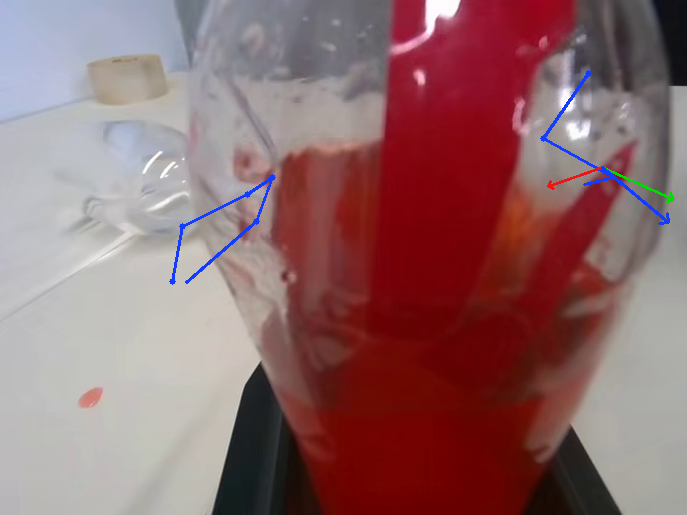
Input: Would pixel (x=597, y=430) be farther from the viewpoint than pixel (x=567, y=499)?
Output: yep
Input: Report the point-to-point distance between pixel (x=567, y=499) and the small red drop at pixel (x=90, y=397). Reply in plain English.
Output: That's roughly 184 mm.
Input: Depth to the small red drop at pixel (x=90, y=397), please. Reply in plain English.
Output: Maybe 177 mm.
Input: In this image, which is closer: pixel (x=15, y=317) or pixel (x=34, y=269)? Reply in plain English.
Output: That's pixel (x=15, y=317).
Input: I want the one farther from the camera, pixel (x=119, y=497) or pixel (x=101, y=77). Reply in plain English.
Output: Pixel (x=101, y=77) is deeper.
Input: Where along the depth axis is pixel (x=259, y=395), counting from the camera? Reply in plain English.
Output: About 67 mm.
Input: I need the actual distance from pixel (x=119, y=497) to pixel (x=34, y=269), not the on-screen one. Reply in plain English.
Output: Somewhere around 184 mm.
